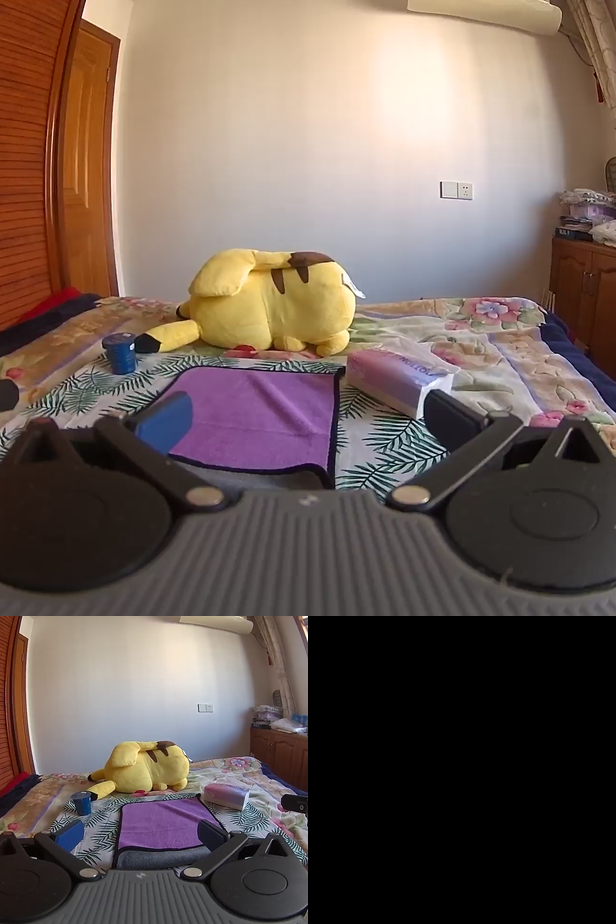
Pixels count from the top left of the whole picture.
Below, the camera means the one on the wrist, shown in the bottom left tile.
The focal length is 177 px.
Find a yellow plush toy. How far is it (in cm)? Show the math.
Pixel: (147, 770)
Edges: (135, 741), (140, 790)
Apparent size = √((140 - 135)² + (790 - 741)²) = 49 px
True size ≈ 21.0 cm
Depth = focal length · true size / apparent size = 177 · 21.0 / 49 = 75.9 cm
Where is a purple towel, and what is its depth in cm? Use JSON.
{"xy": [163, 822], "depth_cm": 47.8}
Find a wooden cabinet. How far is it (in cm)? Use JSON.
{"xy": [286, 751], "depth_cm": 111.9}
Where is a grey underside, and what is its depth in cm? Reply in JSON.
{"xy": [163, 857], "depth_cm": 32.5}
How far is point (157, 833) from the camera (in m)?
0.43
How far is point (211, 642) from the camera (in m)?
1.35
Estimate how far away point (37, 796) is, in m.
0.65
